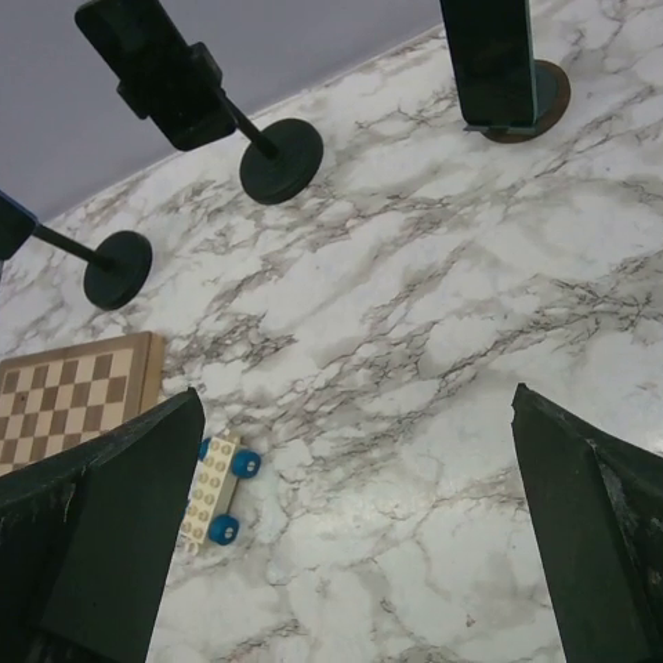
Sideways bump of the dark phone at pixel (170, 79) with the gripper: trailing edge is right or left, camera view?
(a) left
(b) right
b
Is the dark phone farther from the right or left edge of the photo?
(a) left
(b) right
b
